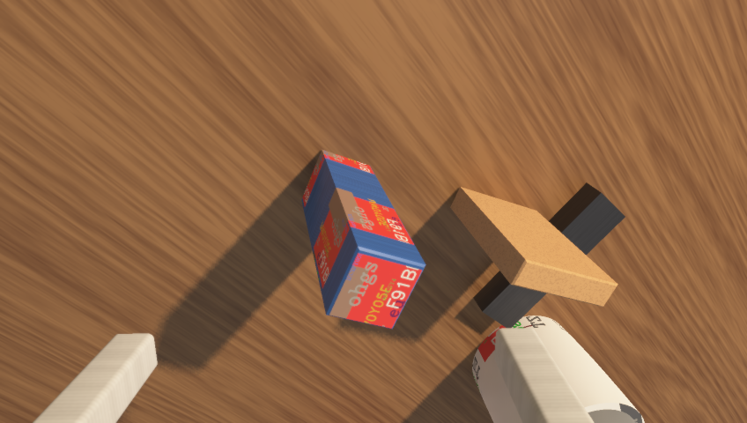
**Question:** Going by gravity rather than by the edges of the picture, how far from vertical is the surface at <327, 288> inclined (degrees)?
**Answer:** 0 degrees.

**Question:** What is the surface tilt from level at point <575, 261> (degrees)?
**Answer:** 90 degrees.

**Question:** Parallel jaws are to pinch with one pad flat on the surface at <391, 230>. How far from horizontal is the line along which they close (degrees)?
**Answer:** 0 degrees.

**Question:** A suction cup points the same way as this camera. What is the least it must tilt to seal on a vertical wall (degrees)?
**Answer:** 61 degrees.

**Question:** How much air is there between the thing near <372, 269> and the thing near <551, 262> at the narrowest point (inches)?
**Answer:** 2.0 in.

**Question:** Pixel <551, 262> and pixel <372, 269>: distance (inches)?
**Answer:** 3.5 in.

